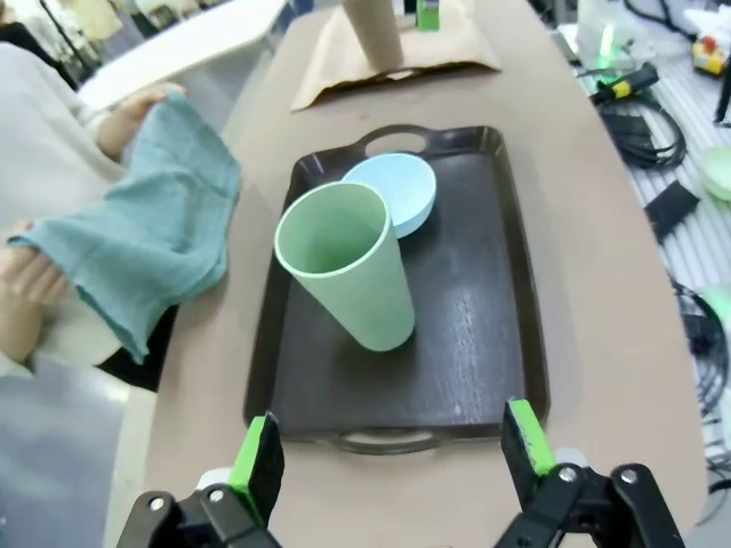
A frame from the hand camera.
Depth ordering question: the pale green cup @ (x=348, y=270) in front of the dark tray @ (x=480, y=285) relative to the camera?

yes

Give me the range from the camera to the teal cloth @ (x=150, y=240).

18.3 inches

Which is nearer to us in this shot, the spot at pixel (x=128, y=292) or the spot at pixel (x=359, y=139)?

the spot at pixel (x=128, y=292)

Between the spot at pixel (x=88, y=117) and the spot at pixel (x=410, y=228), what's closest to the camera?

the spot at pixel (x=410, y=228)

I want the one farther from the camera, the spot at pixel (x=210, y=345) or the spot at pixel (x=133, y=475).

the spot at pixel (x=133, y=475)

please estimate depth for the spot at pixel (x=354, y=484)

13.6 inches

